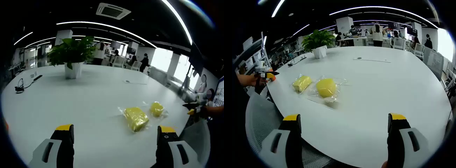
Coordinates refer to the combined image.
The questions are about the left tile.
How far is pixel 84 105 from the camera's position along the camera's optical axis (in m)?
0.296

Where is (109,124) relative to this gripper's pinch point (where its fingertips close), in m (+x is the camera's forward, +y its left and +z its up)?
(0.122, 0.021, -0.067)

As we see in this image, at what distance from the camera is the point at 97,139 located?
183 mm

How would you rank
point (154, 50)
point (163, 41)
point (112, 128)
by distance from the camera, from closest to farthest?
point (112, 128) → point (163, 41) → point (154, 50)

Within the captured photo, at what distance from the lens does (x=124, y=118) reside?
28.6 centimetres

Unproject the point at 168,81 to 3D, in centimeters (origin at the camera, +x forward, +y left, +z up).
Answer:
(199.2, -176.2, 35.0)

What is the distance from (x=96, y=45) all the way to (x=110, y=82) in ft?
7.834

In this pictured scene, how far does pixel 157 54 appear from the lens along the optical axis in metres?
4.534

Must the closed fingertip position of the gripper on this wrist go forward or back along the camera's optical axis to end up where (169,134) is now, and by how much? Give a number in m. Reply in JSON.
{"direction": "back", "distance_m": 0.057}

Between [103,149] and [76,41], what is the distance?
554 mm

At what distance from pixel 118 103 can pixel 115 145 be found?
0.686 feet

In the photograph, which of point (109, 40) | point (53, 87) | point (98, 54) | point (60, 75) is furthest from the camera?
point (109, 40)

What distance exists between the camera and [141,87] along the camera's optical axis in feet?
2.080

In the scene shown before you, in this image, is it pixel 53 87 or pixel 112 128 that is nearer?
pixel 112 128

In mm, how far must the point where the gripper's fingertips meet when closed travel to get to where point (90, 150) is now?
131

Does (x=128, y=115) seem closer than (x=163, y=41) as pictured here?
Yes

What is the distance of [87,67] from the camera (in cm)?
82.2

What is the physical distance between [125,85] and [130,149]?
1.585 ft

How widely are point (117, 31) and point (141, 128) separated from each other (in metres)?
5.594

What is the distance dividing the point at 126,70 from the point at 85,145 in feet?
3.713

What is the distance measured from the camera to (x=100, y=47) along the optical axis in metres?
2.279

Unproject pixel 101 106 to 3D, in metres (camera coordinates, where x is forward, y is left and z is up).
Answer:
(0.321, 0.063, -0.065)

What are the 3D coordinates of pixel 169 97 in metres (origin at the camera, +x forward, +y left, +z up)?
(0.627, -0.567, -0.059)

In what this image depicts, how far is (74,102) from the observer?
0.963ft

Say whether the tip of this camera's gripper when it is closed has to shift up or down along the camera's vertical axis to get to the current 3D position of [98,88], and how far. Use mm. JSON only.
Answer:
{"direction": "up", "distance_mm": 70}

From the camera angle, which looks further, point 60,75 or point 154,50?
point 154,50

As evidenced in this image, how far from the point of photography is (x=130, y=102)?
0.392 metres
